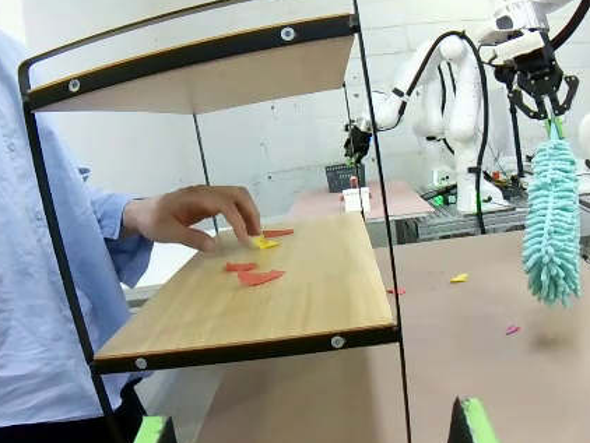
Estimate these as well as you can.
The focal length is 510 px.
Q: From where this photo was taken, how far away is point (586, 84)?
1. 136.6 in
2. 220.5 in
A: 1. 136.6 in
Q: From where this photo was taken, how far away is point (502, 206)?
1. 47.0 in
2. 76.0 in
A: 2. 76.0 in
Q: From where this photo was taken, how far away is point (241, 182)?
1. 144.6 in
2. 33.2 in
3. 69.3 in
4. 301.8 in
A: 1. 144.6 in
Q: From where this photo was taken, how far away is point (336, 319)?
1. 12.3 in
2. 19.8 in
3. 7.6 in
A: 1. 12.3 in
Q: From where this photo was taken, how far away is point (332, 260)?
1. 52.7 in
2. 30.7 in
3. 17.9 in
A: 3. 17.9 in
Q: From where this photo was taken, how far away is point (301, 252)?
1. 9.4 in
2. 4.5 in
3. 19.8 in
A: 3. 19.8 in
